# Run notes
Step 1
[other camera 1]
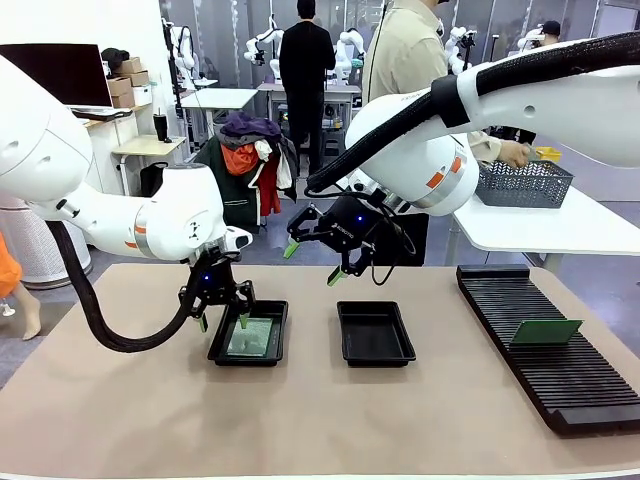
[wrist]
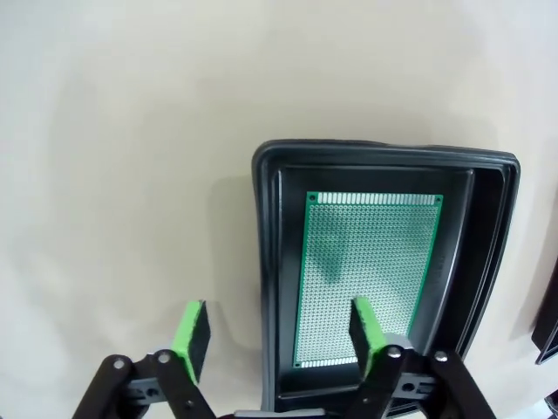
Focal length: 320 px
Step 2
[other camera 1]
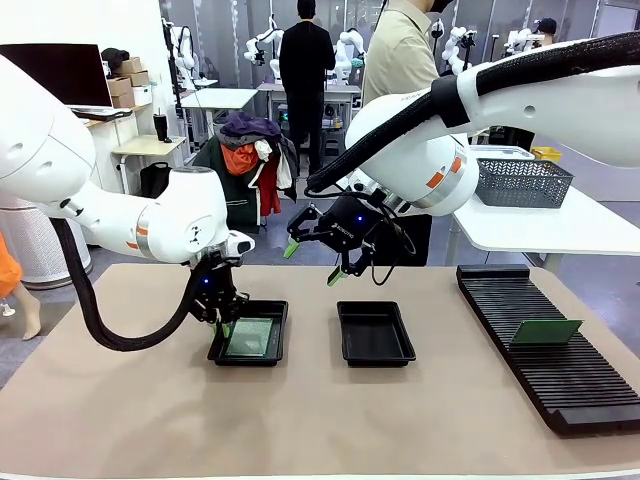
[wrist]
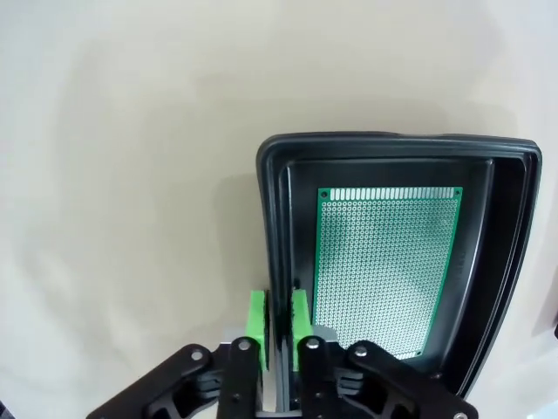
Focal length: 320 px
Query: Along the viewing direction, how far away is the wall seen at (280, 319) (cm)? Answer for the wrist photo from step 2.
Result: It's roughly 13.1 cm from the lens.
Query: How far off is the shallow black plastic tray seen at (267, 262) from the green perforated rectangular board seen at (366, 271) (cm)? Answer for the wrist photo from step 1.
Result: 7.1 cm or so.
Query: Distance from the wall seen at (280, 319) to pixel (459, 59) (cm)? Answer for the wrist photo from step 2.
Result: Somewhere around 15.3 cm.
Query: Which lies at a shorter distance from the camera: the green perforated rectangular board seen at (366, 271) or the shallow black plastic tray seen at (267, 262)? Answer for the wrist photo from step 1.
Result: That would be the shallow black plastic tray.
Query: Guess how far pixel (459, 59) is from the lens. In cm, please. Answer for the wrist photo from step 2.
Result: Close to 12.6 cm.
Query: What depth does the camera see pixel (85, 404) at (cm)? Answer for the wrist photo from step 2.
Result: I'd say 20.1 cm.
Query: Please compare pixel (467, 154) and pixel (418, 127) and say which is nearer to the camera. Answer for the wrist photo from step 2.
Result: Pixel (467, 154) is nearer the lens.
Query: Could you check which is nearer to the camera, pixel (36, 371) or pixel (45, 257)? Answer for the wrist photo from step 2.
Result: Pixel (45, 257), by the look of it.
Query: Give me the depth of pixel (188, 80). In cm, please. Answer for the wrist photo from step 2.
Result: Somewhere near 12.6 cm.
